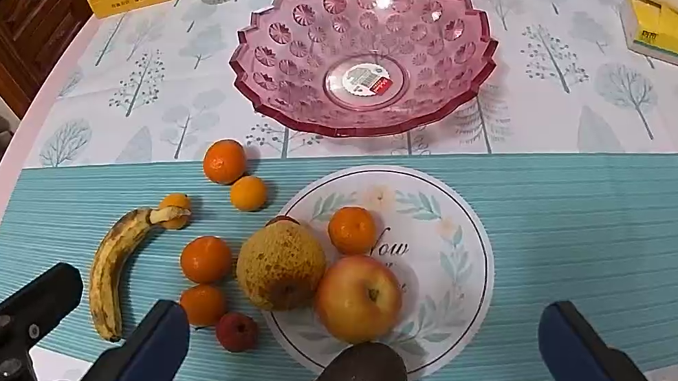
I'm about to grab the apple @ (356,305). How wide is it (cm)? Leave out the unit. 6.2
The pink fruit bowl and the apple @ (356,305): which of them is farther from the lens? pink fruit bowl
